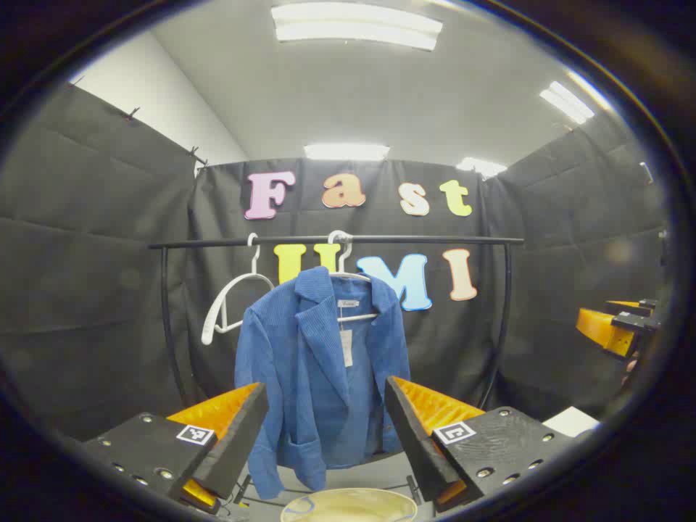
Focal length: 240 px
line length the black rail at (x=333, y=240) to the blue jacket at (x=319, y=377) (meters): 0.304
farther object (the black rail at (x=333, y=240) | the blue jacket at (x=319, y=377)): black rail
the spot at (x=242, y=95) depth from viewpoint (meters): 1.629
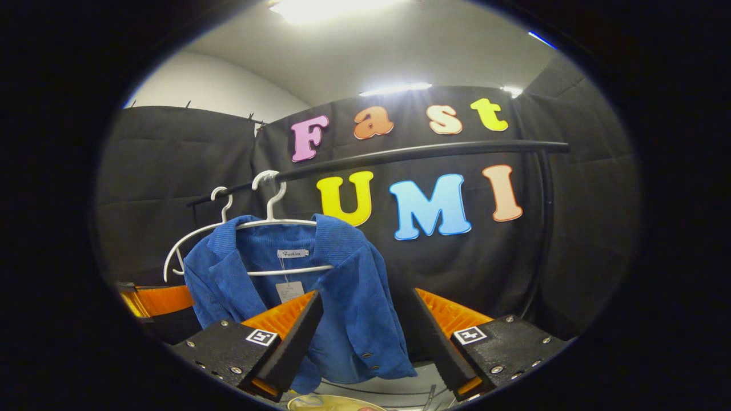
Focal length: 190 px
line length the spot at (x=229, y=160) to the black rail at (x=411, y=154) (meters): 1.443
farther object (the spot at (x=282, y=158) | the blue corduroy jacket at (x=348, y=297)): spot at (x=282, y=158)
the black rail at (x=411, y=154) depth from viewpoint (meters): 0.197
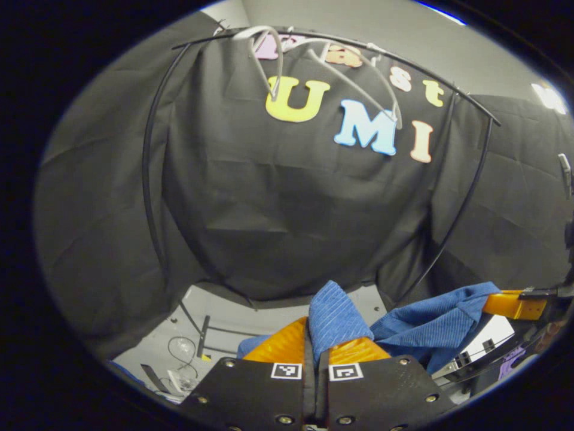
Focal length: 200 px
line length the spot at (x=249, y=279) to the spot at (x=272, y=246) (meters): 0.349
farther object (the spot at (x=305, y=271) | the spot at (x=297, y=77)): spot at (x=305, y=271)
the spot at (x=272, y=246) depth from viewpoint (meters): 1.063
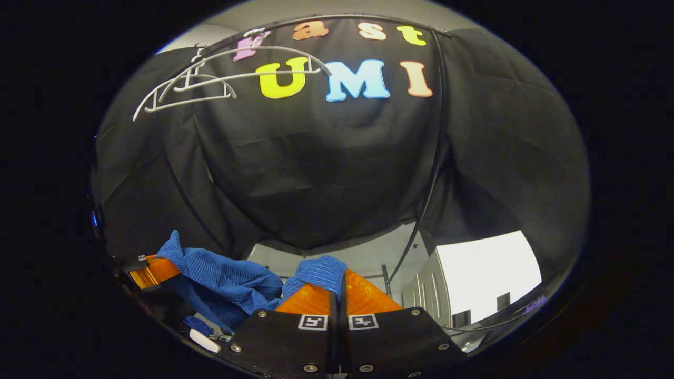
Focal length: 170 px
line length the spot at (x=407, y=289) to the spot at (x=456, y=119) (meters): 1.086
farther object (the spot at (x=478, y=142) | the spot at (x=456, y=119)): spot at (x=456, y=119)
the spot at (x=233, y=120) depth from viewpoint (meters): 0.795
